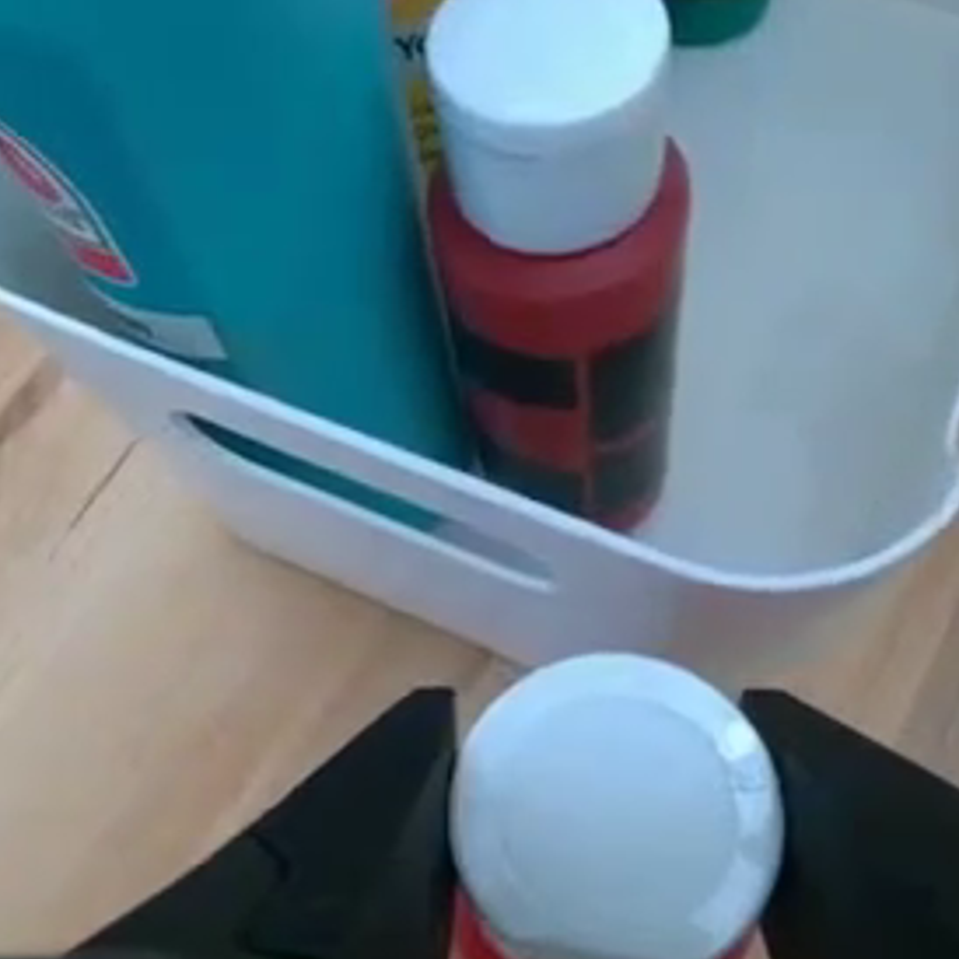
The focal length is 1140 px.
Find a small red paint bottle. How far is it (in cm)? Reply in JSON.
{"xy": [565, 187], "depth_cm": 12.5}
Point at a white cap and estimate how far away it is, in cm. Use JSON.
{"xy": [547, 33], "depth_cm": 12.2}
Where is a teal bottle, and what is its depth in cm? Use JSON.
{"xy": [159, 40], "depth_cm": 10.7}
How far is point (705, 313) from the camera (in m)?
0.23
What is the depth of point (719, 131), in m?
0.24
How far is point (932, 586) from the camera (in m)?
0.20
